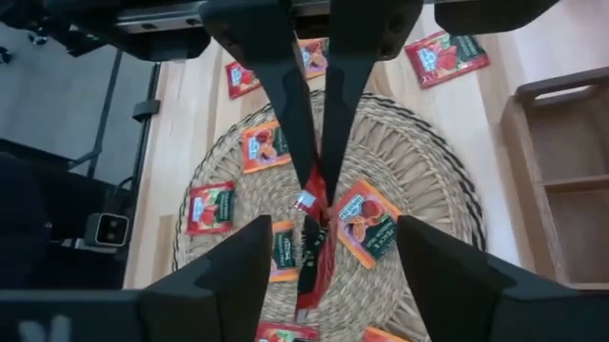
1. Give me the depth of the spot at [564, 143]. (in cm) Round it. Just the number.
28
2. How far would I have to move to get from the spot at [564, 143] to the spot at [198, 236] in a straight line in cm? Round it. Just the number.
41
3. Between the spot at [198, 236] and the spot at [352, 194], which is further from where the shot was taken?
spot at [198, 236]
